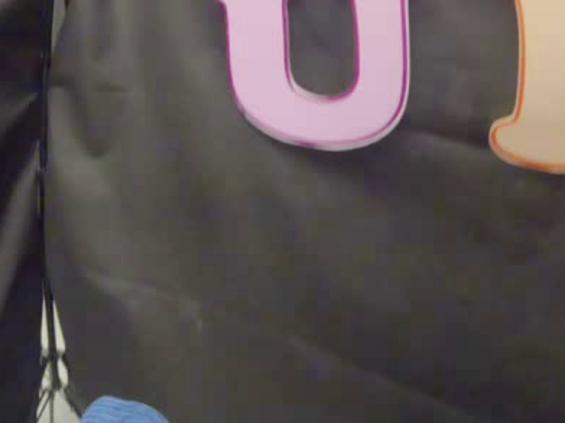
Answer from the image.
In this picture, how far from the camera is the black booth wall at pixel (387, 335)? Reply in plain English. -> The camera depth at the black booth wall at pixel (387, 335) is 544 mm.
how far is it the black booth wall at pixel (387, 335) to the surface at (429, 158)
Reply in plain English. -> A string stretched from the black booth wall at pixel (387, 335) to the surface at (429, 158) would measure 245 mm.
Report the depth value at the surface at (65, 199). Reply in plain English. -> The estimated depth of the surface at (65, 199) from the camera is 744 mm.
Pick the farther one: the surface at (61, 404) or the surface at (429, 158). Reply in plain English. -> Of the pair the surface at (61, 404) and the surface at (429, 158), the one farther out is the surface at (61, 404).
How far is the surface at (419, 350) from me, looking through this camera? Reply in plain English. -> The distance between the lens and the surface at (419, 350) is 527 mm.
